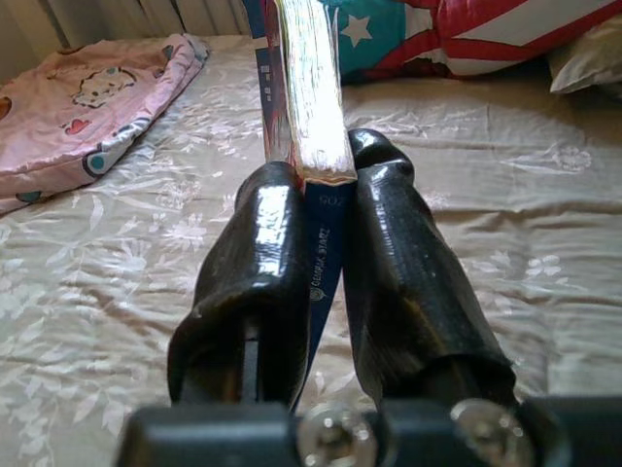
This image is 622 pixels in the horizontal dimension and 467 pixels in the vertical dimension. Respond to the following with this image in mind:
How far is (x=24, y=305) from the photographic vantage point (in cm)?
54.0

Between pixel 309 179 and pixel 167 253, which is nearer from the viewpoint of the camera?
pixel 309 179

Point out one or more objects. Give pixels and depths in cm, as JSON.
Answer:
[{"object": "book", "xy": [302, 108], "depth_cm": 8.7}]

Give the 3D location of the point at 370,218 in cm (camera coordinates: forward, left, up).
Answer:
(6.9, -1.1, 0.2)

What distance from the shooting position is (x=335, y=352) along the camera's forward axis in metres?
0.434

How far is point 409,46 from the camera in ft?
2.675

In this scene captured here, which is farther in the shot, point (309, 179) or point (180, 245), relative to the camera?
point (180, 245)

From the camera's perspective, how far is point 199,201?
0.672 metres

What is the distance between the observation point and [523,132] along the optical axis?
2.223 ft

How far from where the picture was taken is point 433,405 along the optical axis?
60 millimetres

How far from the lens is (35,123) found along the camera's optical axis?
0.910m

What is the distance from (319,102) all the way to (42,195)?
0.805m

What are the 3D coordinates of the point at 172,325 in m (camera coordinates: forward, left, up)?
(0.487, 0.171, -0.120)

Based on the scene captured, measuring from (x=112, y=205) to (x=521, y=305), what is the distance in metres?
0.661

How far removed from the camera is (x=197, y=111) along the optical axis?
910 millimetres

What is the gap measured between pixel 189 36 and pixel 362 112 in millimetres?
627

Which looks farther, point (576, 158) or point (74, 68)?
point (74, 68)

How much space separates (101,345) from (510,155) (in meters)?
0.671
